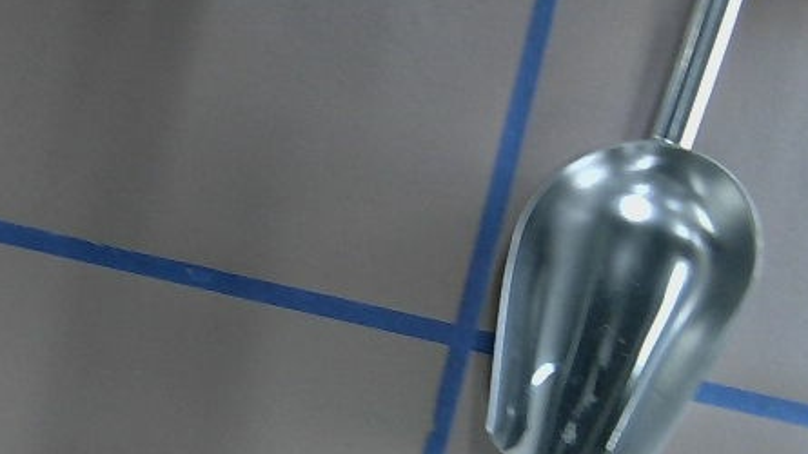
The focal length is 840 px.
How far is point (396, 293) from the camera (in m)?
0.378
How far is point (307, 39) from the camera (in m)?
0.380
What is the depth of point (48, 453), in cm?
37.8
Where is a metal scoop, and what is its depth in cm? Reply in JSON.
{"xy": [634, 247], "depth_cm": 34.3}
